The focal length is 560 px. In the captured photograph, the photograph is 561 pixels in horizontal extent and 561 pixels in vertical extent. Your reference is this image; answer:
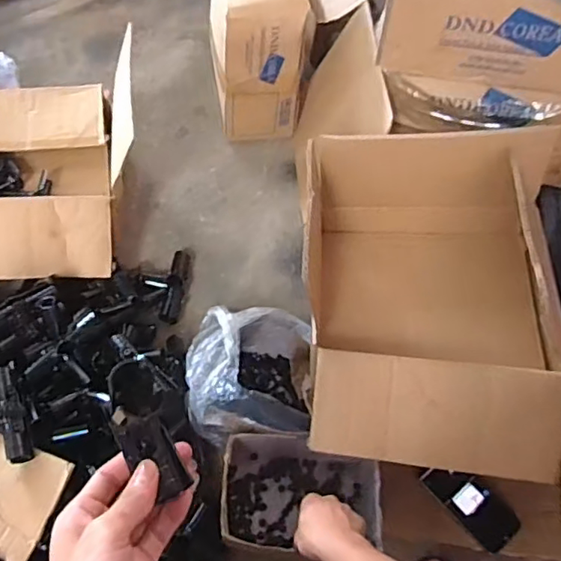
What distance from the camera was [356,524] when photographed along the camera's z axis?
2.266ft

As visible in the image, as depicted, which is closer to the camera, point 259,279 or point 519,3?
point 519,3

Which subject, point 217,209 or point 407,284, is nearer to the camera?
point 407,284

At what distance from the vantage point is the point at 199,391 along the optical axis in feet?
2.502

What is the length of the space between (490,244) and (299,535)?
1.551 ft

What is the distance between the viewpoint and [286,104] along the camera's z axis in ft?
3.640

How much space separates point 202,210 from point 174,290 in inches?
7.66

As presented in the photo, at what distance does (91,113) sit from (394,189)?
0.575m

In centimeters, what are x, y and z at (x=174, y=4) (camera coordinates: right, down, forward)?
(-26.6, -67.3, 141.5)

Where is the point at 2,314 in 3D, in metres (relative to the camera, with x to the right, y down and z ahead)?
(-0.394, 0.048, 0.749)

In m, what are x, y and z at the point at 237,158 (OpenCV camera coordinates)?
(-0.091, -0.241, 1.143)

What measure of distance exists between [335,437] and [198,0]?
1.139 meters

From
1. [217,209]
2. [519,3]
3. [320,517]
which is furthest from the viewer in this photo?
[217,209]

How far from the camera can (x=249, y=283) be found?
3.259ft

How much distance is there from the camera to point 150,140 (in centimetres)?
114.9

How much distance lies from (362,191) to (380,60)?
198mm

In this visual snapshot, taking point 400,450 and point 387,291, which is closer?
point 400,450

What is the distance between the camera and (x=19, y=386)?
724mm

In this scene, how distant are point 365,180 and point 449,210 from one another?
12.7 cm

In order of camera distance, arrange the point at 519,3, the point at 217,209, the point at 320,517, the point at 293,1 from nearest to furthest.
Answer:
1. the point at 320,517
2. the point at 519,3
3. the point at 293,1
4. the point at 217,209

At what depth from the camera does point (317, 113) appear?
3.702 ft

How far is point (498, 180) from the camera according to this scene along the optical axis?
0.809 metres

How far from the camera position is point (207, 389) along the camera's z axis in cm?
76.0
